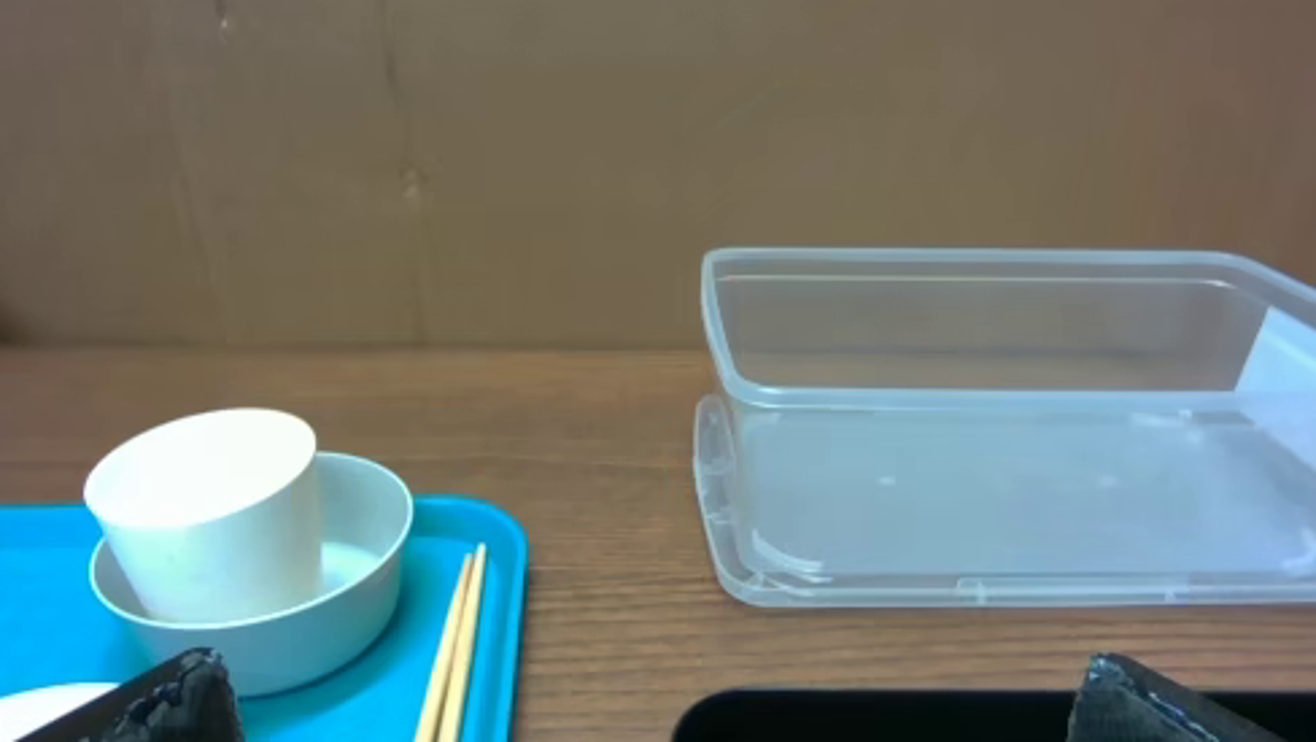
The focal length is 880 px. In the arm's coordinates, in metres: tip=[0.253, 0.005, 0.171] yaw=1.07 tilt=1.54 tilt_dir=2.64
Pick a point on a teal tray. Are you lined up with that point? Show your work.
Teal tray: pixel (6, 632)
Spot straight below the gripper: below the picture
Error right in the picture ~ -0.272 m
Error up in the picture ~ 0.206 m
Picture right, in the arm's axes = (cos(yaw), sin(yaw)) = (cos(1.07), sin(1.07)) = (0.480, 0.877)
Picture up, in the arm's axes = (-sin(yaw), cos(yaw)) = (-0.877, 0.480)
Move = error right * picture right + error up * picture up = -0.272 * (0.480, 0.877) + 0.206 * (-0.877, 0.480) = (-0.311, -0.140) m
Goal = tip + move = (0.253, 0.005) + (-0.311, -0.140) = (-0.058, -0.135) m
Length of the move = sqrt((-0.311)**2 + (-0.140)**2) = 0.341 m
Lined up (within 0.02 m)? 0.341 >= 0.02, so no
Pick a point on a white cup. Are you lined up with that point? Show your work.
White cup: pixel (200, 492)
Spot straight below the gripper: below the picture
Error right in the picture ~ -0.164 m
Error up in the picture ~ 0.191 m
Picture right, in the arm's axes = (cos(yaw), sin(yaw)) = (cos(1.07), sin(1.07)) = (0.480, 0.877)
Picture up, in the arm's axes = (-sin(yaw), cos(yaw)) = (-0.877, 0.480)
Move = error right * picture right + error up * picture up = -0.164 * (0.480, 0.877) + 0.191 * (-0.877, 0.480) = (-0.246, -0.052) m
Goal = tip + move = (0.253, 0.005) + (-0.246, -0.052) = (0.007, -0.047) m
Length of the move = sqrt((-0.246)**2 + (-0.052)**2) = 0.251 m
Lined up (within 0.02 m)? 0.251 >= 0.02, so no
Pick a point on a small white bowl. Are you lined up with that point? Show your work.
Small white bowl: pixel (295, 646)
Spot straight below the gripper: below the picture
Error right in the picture ~ -0.133 m
Error up in the picture ~ 0.174 m
Picture right, in the arm's axes = (cos(yaw), sin(yaw)) = (cos(1.07), sin(1.07)) = (0.480, 0.877)
Picture up, in the arm's axes = (-sin(yaw), cos(yaw)) = (-0.877, 0.480)
Move = error right * picture right + error up * picture up = -0.133 * (0.480, 0.877) + 0.174 * (-0.877, 0.480) = (-0.216, -0.033) m
Goal = tip + move = (0.253, 0.005) + (-0.216, -0.033) = (0.037, -0.028) m
Length of the move = sqrt((-0.216)**2 + (-0.033)**2) = 0.219 m
Lined up (within 0.02 m)? 0.219 >= 0.02, so no
